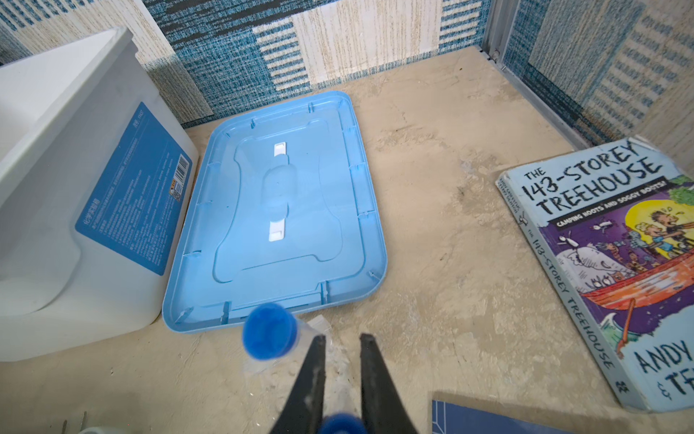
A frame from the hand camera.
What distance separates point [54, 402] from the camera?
About 24.7 centimeters.

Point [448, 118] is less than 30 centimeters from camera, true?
No.

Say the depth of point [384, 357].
About 21.2 centimeters.

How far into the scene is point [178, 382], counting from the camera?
About 23.4 centimeters.

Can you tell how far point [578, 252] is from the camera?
About 20.6 centimeters.

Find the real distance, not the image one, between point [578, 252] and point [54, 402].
About 51.5 centimeters.

